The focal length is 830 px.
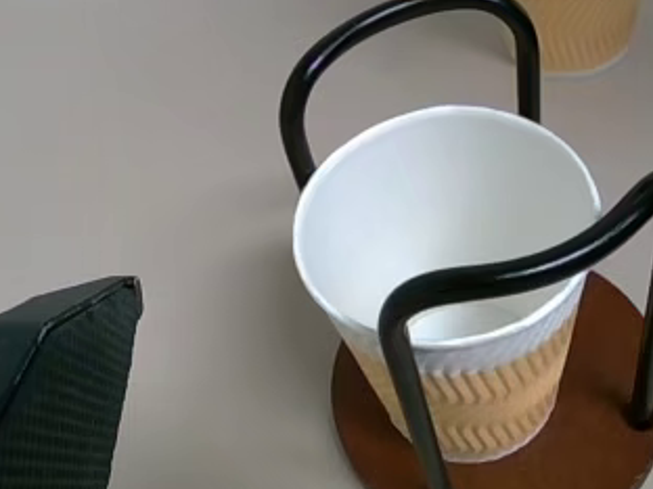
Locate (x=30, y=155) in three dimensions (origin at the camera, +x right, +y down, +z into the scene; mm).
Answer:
(-140, -43, 391)

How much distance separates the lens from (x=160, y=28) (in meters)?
0.430

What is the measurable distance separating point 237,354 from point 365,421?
0.190 feet

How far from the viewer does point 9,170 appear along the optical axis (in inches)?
15.28

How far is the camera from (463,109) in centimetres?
21.2

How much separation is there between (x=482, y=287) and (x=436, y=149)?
0.248ft

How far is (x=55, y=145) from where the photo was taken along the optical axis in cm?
39.1

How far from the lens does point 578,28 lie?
0.329 m

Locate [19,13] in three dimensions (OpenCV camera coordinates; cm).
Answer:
(-17.5, -13.3, 46.8)

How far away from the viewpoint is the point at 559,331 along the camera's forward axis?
0.655ft

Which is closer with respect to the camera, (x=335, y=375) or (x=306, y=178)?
(x=306, y=178)

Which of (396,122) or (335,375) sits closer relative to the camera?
(396,122)

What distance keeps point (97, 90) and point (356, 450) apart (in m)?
0.241

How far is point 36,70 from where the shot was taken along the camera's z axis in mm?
432

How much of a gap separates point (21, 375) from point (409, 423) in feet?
0.450

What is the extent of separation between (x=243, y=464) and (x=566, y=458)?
0.103m

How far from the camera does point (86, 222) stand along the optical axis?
35.6 centimetres

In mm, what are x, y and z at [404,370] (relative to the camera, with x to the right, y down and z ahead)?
(17, 27, 178)

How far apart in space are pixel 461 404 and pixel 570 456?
58 mm

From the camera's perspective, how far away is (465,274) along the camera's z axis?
152 mm
